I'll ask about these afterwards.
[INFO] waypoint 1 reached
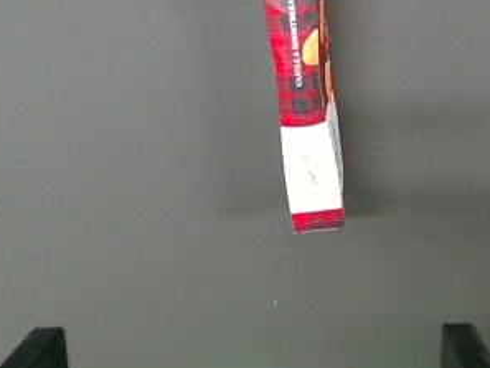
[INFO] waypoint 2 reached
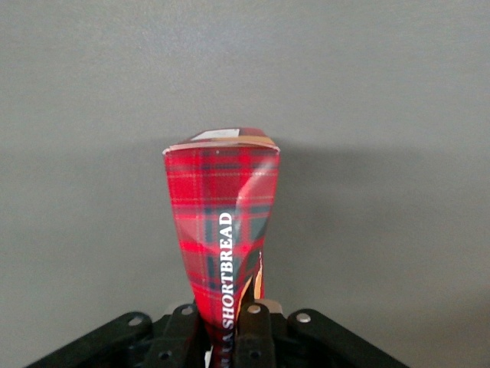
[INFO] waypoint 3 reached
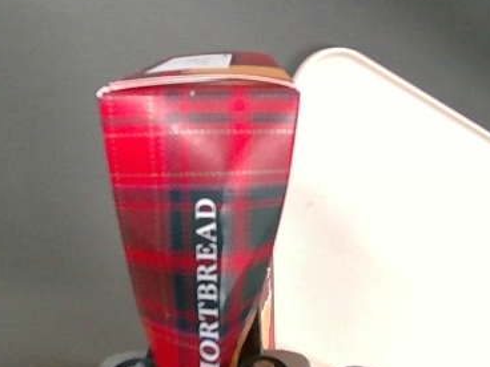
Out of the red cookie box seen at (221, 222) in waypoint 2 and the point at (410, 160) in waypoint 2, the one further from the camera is the point at (410, 160) in waypoint 2.
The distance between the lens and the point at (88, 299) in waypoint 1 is sixty-nine centimetres.
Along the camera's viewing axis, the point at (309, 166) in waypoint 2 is twenty-seven centimetres out.
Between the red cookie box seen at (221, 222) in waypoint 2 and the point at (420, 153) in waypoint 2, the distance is twenty-four centimetres.
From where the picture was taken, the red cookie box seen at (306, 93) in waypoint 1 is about forty-seven centimetres away.
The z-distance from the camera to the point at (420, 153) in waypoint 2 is twenty-seven centimetres.
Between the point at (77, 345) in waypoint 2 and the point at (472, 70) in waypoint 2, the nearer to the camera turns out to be the point at (77, 345) in waypoint 2.
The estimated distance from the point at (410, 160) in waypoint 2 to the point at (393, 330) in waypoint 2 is twenty centimetres.
